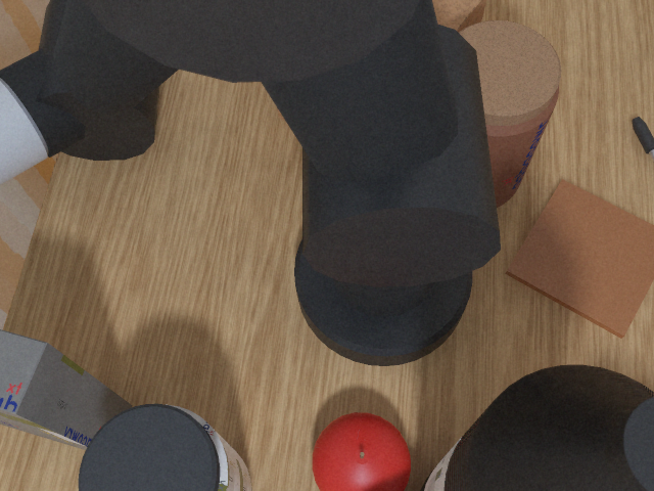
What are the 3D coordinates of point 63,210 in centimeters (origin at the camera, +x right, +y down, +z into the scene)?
(-21.8, -2.9, 58.1)

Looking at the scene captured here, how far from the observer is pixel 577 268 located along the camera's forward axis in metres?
0.541

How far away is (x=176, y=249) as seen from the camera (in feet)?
1.851

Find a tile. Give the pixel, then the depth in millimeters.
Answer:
(592,258), 544 millimeters

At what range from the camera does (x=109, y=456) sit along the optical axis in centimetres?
36.9

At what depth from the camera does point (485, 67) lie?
0.462m

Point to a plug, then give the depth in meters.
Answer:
(650, 147), 0.579 meters

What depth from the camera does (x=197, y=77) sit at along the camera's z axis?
0.633 metres

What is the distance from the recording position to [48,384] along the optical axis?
1.242 feet

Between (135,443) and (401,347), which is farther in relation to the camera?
(401,347)

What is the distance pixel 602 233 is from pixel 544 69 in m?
0.156

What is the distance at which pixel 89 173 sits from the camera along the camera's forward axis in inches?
23.43

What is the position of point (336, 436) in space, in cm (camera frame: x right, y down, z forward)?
(0.6, 12.0, 44.8)

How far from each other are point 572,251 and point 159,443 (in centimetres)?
34.1

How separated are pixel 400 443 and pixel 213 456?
13.5 centimetres

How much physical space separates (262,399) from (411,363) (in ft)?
0.366

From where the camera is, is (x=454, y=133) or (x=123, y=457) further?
(x=123, y=457)

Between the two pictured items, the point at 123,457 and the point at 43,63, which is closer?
the point at 123,457

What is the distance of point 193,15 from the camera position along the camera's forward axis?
0.202 metres
